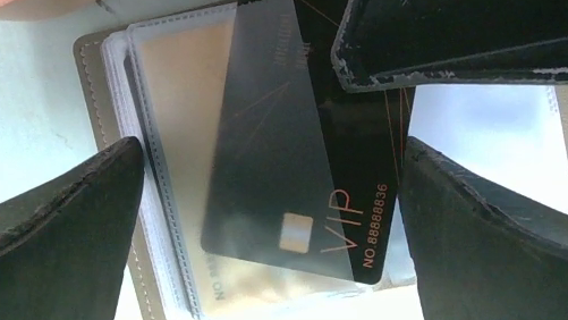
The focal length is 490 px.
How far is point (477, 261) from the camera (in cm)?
9.0
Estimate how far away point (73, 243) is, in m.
0.098
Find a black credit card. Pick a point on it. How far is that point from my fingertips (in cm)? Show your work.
Where the fingertips would meet: at (268, 149), depth ~ 14.9 cm
Black credit card: at (302, 191), depth ~ 14.3 cm
Ahead = object depth - fingertip depth = 14.3 - 14.9 = -0.6 cm
Right of the fingertips ~ 1.0 cm
Down from the fingertips ~ 1.1 cm
Total distance = sqrt(ahead**2 + right**2 + down**2) = sqrt((-0.6)**2 + 1.0**2 + 1.1**2) = 1.6 cm
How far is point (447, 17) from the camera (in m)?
0.097
